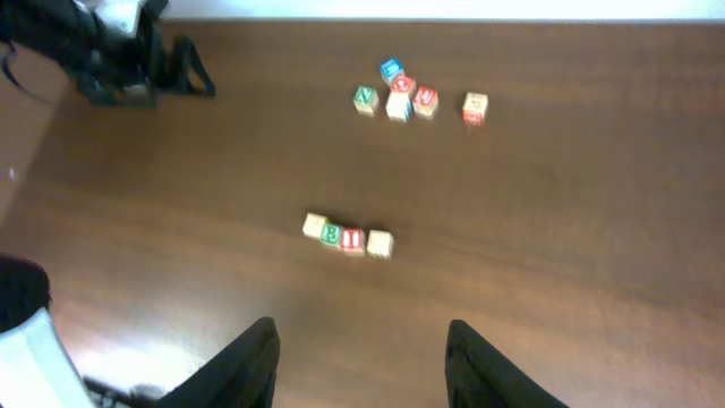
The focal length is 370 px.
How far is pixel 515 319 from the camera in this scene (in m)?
0.479

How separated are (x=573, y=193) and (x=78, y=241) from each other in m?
0.880

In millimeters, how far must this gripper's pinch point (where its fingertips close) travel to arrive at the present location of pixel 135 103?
442

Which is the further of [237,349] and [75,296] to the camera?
[75,296]

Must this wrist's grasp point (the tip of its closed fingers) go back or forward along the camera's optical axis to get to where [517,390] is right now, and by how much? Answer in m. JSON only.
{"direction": "back", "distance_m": 0.035}

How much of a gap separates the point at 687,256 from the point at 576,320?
0.512 feet

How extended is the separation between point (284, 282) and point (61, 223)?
524 mm

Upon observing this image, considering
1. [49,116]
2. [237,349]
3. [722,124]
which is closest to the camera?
[237,349]

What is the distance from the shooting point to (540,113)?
554 millimetres

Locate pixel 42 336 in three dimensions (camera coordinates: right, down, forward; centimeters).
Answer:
(-30.7, 12.9, 35.3)

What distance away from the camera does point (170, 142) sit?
2.404 ft

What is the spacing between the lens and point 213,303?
1.966ft

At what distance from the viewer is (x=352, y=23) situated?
703 mm

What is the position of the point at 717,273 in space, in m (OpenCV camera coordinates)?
(0.431, 0.085, 0.438)

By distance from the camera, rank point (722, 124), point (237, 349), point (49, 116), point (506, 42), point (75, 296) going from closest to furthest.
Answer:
point (237, 349) → point (722, 124) → point (506, 42) → point (75, 296) → point (49, 116)

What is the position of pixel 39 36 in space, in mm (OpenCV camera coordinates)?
(-268, -139, 305)

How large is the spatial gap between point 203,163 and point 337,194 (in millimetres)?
281

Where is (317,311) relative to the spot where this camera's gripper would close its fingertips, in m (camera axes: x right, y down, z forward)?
(-0.062, 0.127, 0.455)

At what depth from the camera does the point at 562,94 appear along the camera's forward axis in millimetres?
555

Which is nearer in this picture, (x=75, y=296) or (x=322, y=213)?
(x=322, y=213)

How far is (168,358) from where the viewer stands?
23.24 inches

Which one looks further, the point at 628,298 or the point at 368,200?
the point at 368,200

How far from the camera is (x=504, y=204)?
1.729 feet

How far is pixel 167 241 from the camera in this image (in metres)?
0.660

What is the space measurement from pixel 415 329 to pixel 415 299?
40mm

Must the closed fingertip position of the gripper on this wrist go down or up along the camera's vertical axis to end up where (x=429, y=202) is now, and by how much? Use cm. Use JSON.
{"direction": "up", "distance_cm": 3.5}

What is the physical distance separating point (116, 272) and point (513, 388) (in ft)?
2.549
